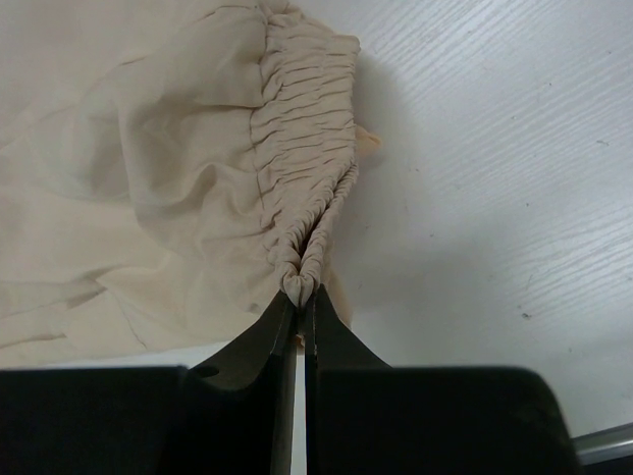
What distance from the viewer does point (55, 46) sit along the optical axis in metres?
0.307

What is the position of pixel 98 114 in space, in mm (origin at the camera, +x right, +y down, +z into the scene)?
(-142, -80, 262)

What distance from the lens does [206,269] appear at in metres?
0.263

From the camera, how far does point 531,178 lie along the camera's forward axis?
0.217 meters

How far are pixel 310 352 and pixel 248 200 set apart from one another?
164mm

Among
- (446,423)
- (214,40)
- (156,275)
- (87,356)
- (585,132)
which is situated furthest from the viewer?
(87,356)

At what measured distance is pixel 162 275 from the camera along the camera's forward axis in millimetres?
301

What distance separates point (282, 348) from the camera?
0.090m

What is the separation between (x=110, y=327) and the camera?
32.9cm

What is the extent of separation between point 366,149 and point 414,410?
20.8cm

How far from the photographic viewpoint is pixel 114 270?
31.4 cm

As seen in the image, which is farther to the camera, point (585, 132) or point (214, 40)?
point (214, 40)

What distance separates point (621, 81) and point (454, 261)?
12.2 cm

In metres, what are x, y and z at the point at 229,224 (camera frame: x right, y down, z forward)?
(-0.052, -0.008, 0.243)

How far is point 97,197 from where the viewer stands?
0.299 m

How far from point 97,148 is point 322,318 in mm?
236

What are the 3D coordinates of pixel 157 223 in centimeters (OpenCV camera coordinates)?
(-10.5, -0.9, 26.5)

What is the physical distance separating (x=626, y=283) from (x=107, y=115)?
1.058ft

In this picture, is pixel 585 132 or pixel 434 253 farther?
pixel 434 253

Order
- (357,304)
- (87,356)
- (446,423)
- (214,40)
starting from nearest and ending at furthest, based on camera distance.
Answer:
(446,423), (214,40), (357,304), (87,356)

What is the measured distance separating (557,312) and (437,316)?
6.7 cm

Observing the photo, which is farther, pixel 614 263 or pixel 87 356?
pixel 87 356

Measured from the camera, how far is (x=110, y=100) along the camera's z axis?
10.01 inches
